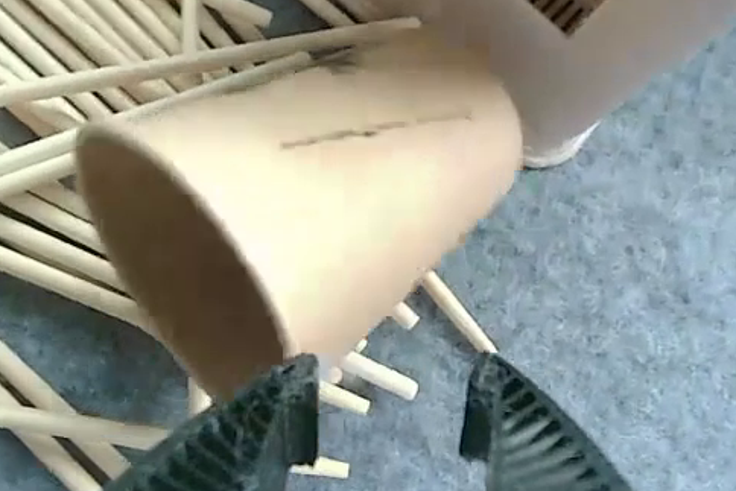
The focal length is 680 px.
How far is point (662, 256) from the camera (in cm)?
23.1
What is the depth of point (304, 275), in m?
0.133
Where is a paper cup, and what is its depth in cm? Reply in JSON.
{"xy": [268, 216], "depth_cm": 13.0}
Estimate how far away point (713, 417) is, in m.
0.221
